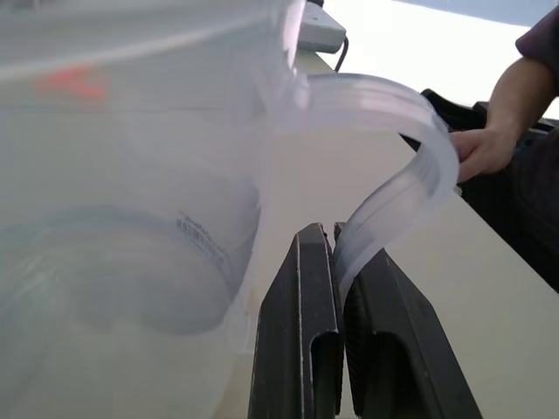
Camera-to-spot at pixel (347, 355) range? Use a full sentence.

Seen from the camera, the spot at pixel (347, 355) lies at a depth of 6.6 centimetres.

Camera-to-spot at pixel (399, 181) range? Use a full sentence.

Seen from the camera, the spot at pixel (399, 181) lies at a depth of 7.1 centimetres.

Camera-to-spot at pixel (385, 308) range? Use a full sentence.

Seen from the camera, the spot at pixel (385, 308) lies at a depth of 6.2 centimetres.

Camera-to-spot at pixel (364, 280) range? Use a full sentence.

Seen from the camera, the spot at pixel (364, 280) lies at a depth of 6.6 centimetres.

